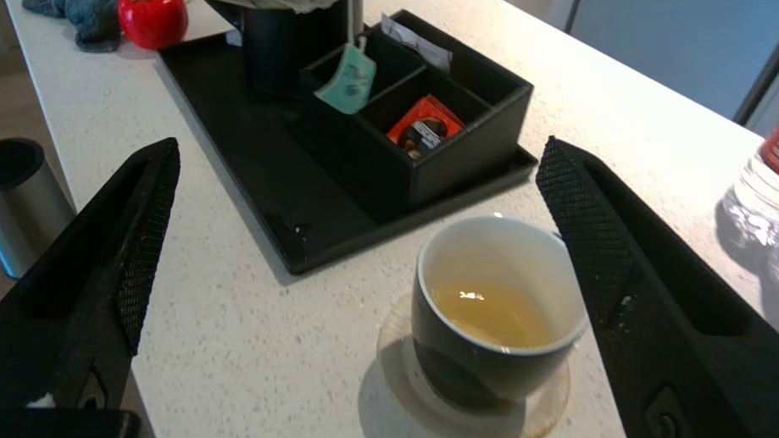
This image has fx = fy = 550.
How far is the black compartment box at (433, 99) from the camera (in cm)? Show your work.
Actual span ≈ 16.6 cm
Opposite edges: (327, 163), (494, 63)
Apparent span = √((494 - 327)² + (163 - 63)²) = 195 px
Depth = focal length · actual span / apparent span = 550 · 16.6 / 195 = 46.8 cm
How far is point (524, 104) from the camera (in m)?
0.432
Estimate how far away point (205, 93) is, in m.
0.590
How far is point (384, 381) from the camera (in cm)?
34.4
